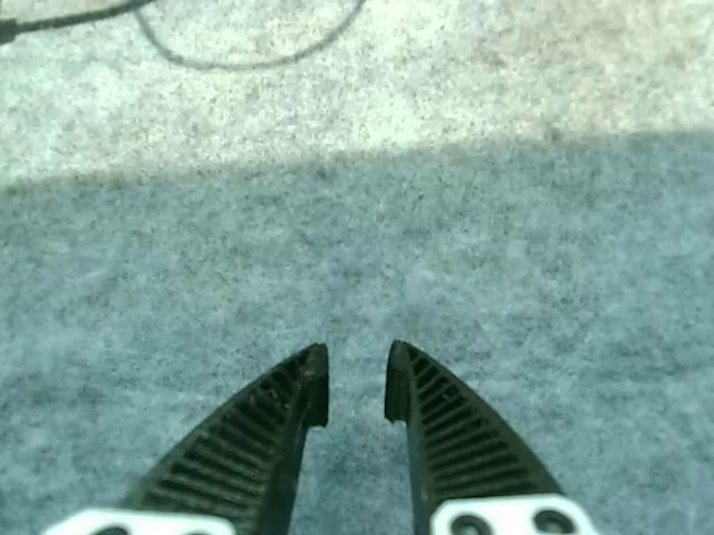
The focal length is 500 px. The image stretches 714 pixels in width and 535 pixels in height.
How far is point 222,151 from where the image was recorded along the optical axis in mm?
169

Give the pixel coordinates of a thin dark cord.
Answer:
[224,66]

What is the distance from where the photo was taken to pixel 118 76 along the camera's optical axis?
0.182 m

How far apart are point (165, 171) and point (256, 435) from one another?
10.8cm

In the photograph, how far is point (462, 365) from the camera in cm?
14.3

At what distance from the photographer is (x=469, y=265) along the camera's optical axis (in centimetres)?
15.1

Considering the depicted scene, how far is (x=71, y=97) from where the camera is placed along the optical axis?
0.182m

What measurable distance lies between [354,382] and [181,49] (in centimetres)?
13.5

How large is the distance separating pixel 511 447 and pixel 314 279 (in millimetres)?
81

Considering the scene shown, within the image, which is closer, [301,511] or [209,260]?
[301,511]

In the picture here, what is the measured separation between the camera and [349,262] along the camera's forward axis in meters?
0.154

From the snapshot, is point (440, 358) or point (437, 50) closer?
point (440, 358)

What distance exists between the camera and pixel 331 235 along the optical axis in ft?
0.515

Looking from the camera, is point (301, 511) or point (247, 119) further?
point (247, 119)

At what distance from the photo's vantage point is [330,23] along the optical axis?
0.181 metres

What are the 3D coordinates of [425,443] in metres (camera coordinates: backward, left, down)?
(-0.094, -0.010, 0.033)

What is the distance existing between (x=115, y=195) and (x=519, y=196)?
0.431ft

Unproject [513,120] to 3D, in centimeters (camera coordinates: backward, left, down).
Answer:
(-16.4, -4.6, -4.8)
